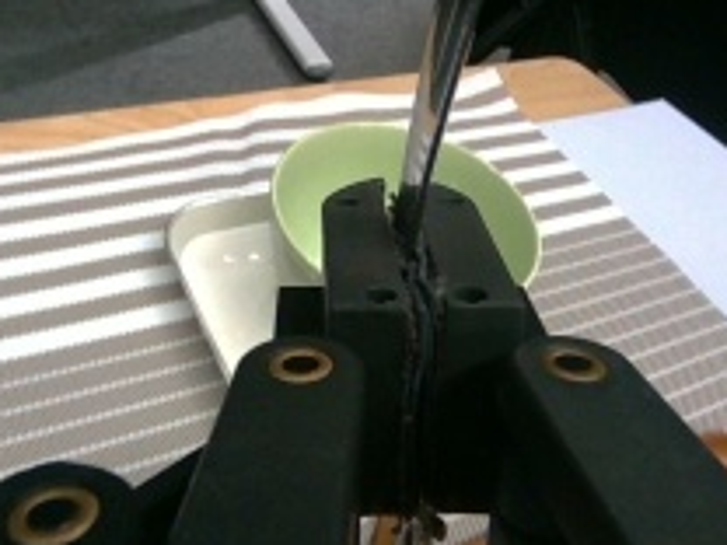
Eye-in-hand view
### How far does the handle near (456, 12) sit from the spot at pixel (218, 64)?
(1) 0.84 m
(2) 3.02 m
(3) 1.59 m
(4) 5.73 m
(3)

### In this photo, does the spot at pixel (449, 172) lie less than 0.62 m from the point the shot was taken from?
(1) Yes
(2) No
(1)

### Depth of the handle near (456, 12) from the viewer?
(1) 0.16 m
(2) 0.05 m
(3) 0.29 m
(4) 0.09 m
(4)

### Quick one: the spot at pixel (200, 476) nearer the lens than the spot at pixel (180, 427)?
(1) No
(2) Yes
(2)

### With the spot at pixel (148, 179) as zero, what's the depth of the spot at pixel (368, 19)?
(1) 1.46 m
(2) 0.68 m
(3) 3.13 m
(1)

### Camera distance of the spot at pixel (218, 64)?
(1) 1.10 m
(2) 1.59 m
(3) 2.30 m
(2)

